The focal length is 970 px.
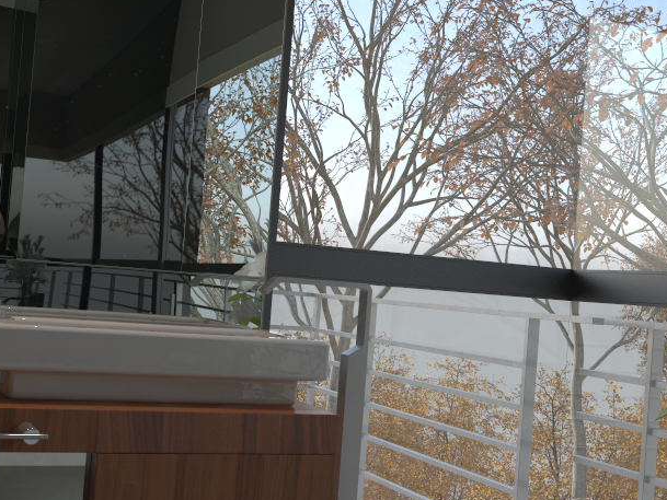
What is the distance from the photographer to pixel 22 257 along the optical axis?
7.17ft

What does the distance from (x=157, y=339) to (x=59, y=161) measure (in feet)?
1.84

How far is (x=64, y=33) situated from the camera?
2.23m

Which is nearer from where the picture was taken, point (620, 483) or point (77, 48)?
point (77, 48)

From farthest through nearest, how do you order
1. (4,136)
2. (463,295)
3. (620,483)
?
(620,483) > (463,295) > (4,136)

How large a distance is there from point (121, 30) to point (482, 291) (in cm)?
123

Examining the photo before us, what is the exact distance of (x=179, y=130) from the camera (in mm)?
2350

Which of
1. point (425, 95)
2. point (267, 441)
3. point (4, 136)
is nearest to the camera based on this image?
point (267, 441)

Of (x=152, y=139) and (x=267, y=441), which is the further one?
(x=152, y=139)

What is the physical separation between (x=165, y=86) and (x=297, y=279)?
22.9 inches

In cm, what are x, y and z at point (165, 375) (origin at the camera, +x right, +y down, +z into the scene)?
(-34, 25, 194)

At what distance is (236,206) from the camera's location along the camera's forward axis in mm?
2434

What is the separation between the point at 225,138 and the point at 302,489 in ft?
2.97

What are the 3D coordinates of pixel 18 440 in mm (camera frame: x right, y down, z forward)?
(-580, 351, 1750)

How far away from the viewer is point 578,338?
33273mm

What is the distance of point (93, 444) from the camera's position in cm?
181

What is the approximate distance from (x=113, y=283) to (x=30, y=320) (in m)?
0.25

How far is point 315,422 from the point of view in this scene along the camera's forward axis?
6.62ft

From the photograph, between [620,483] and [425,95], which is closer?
[425,95]

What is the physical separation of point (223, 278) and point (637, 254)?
536 inches

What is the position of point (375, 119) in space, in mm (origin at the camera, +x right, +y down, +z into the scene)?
(1003, -3181, 23862)

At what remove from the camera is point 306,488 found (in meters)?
2.01

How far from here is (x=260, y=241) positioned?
8.08ft
